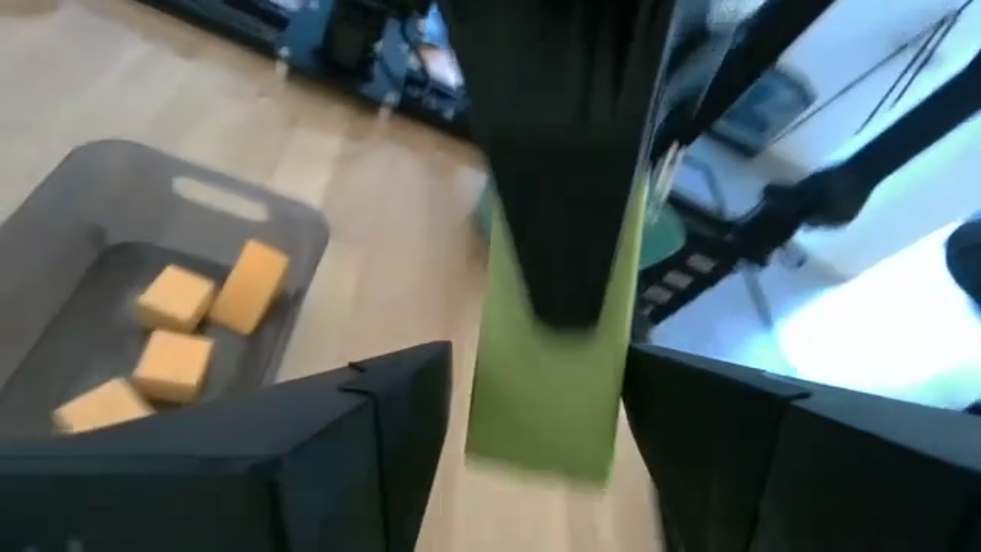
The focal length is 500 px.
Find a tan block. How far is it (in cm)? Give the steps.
Position in the image: (172, 368)
Endpoints: (164, 399), (179, 333)
Span in the image = √((179 - 164)² + (399 - 333)²) = 68 px
Actual span ≈ 3.8 cm
Distance = focal length × actual span / span in the image = 500 × 3.8 / 68 = 27.9 cm
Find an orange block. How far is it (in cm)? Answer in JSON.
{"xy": [111, 405], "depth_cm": 25.5}
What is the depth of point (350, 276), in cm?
41.8
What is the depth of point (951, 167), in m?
2.440
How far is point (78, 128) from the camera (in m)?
0.376
